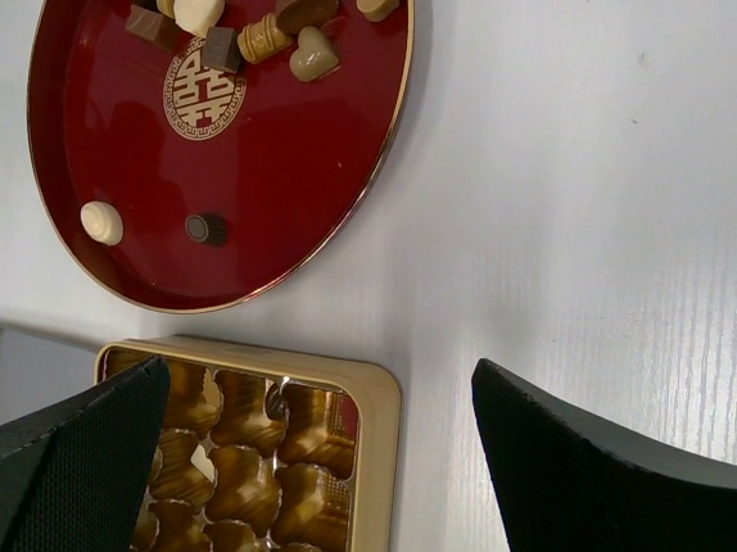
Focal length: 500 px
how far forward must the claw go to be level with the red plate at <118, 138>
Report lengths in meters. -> 0.250 meters from the fingertips.
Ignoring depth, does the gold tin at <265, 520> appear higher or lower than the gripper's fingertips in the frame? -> The gold tin at <265, 520> is lower in the frame.
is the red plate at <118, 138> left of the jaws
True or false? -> True.
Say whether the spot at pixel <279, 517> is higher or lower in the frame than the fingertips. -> The spot at pixel <279, 517> is lower in the frame.
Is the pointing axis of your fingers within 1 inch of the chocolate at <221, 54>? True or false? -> False.
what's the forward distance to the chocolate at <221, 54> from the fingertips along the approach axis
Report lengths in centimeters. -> Looks like 23.2 centimeters.
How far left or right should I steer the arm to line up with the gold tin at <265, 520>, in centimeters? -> 3.2 centimeters left to line up with the gold tin at <265, 520>.
